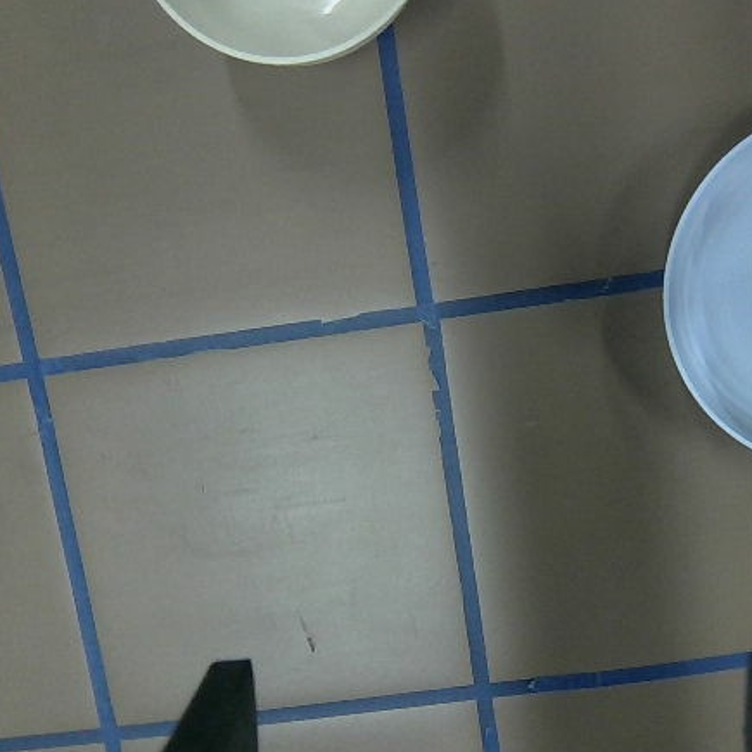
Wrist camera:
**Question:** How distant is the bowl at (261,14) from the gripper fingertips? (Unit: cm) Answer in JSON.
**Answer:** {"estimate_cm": 38.5}

